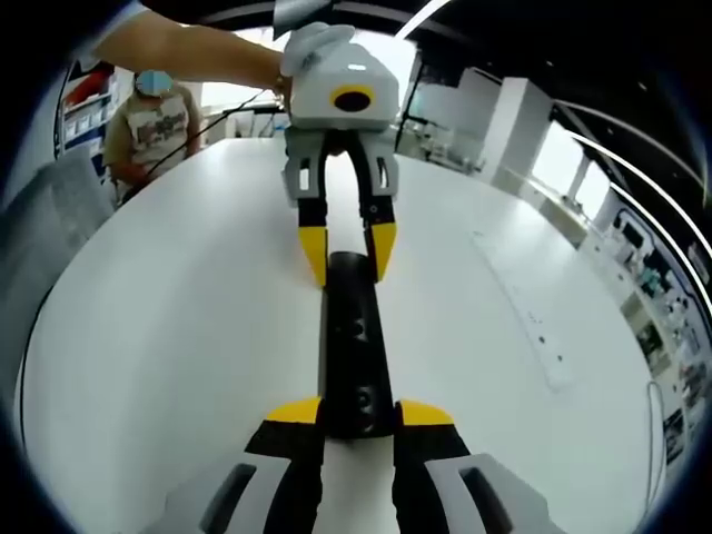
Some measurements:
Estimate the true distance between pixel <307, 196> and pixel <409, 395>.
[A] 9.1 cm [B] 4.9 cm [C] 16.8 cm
[C] 16.8 cm
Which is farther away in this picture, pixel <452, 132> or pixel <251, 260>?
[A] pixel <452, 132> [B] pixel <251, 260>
[A] pixel <452, 132>
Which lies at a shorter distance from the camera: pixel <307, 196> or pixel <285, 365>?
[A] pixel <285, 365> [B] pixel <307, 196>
[A] pixel <285, 365>
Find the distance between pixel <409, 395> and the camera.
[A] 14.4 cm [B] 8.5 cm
[A] 14.4 cm
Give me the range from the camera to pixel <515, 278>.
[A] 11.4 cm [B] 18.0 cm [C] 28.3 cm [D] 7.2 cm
[C] 28.3 cm
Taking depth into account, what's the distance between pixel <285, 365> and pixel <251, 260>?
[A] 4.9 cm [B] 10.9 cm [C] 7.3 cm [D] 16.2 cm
[B] 10.9 cm
